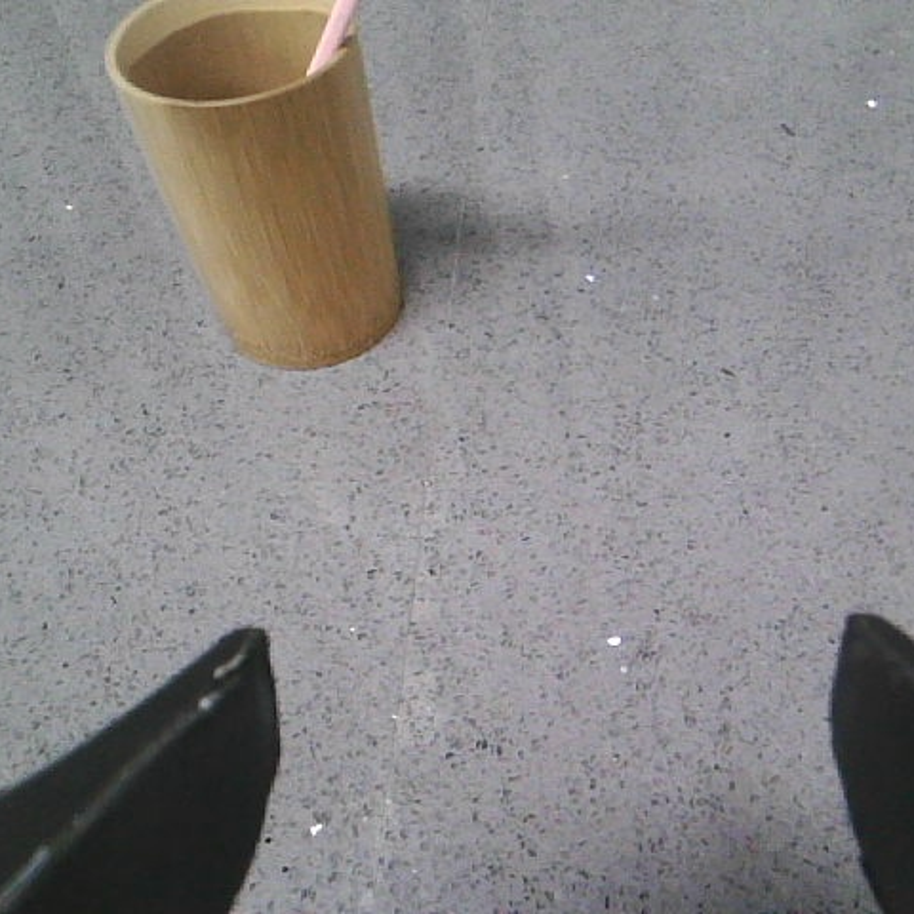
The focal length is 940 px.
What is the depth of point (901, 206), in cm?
46.8
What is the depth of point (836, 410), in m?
0.390
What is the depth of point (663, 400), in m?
0.392
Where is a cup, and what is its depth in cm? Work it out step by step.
Location: (261, 151)
Edge pixels: (172, 212), (372, 127)
Size in pixels = sqrt((372 - 172)**2 + (212 - 127)**2) = 217 px
Actual size ~ 7.8 cm
Depth = focal length * actual size / size in pixels = 940 * 7.8 / 217 = 33.8 cm
